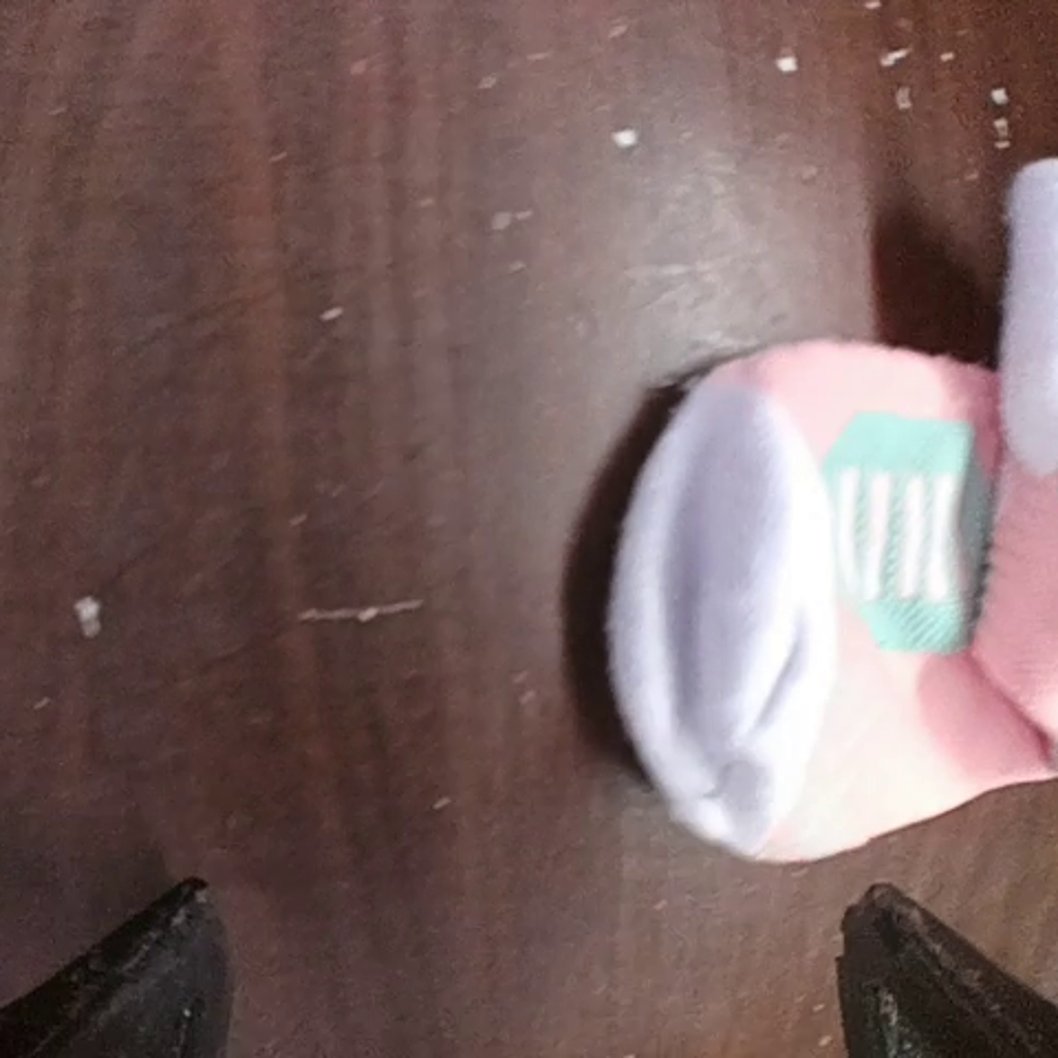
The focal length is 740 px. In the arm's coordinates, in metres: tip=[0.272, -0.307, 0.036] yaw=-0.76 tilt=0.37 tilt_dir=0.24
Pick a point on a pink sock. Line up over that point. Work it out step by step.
Pink sock: pixel (889, 585)
Spot straight below the gripper: (499, 834)
Error right in the picture ≈ 0.070 m
Error up in the picture ≈ 0.043 m
Picture right, in the arm's axes = (cos(yaw), sin(yaw)) = (cos(-0.76), sin(-0.76)) = (0.725, -0.689)
Picture up, in the arm's axes = (-sin(yaw), cos(yaw)) = (0.689, 0.725)
Move = error right * picture right + error up * picture up = 0.070 * (0.725, -0.689) + 0.043 * (0.689, 0.725) = (0.080, -0.017) m
Goal = tip + move = (0.272, -0.307) + (0.080, -0.017) = (0.352, -0.324) m
Length of the move = sqrt(0.080^2 + (-0.017)^2) = 0.082 m
Lined up to begin with (within 0.02 m)? 0.082 >= 0.02, so no
